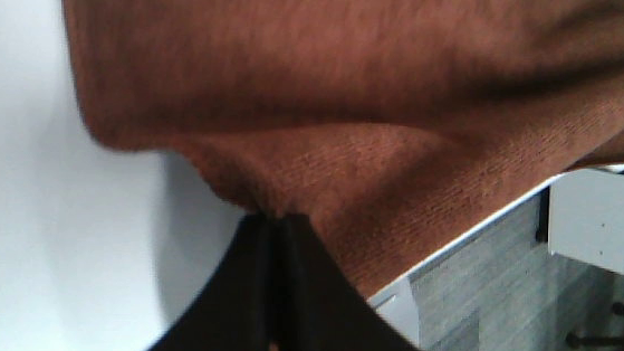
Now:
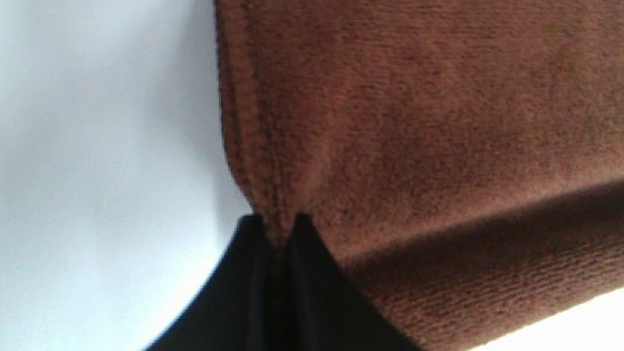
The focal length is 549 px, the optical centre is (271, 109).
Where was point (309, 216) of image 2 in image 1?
moved
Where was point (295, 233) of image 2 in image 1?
on the gripper
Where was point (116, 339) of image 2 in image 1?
out of view
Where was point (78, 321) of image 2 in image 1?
out of view
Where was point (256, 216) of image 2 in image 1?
on the gripper
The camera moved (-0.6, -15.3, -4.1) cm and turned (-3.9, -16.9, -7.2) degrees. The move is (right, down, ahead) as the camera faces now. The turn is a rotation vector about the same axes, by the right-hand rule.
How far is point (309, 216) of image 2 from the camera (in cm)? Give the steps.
Same point in image 1: it moved, so can't triangulate
Depth by eye ≈ 13.5 cm
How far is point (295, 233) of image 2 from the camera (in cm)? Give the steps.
Same point in image 1: it moves with the camera, so can't triangulate
Depth by eye ≈ 10.6 cm
